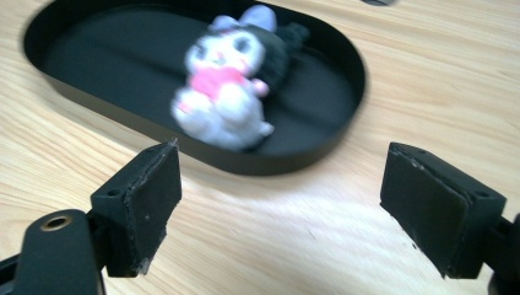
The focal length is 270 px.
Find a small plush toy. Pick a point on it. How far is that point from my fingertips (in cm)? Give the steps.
Where the fingertips would meet: at (280, 162), depth ≈ 11.2 cm
Small plush toy: at (237, 59), depth ≈ 17.4 cm
Ahead = object depth - fingertip depth = 17.4 - 11.2 = 6.2 cm
Right of the fingertips ≈ -2.3 cm
Down from the fingertips ≈ -6.4 cm
Distance = sqrt(ahead^2 + right^2 + down^2) = sqrt(6.2^2 + (-2.3)^2 + (-6.4)^2) = 9.2 cm
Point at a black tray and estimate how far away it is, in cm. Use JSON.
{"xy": [106, 47], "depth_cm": 25.5}
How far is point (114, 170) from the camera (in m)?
0.185
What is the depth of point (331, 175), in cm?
18.2
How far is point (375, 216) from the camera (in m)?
0.166
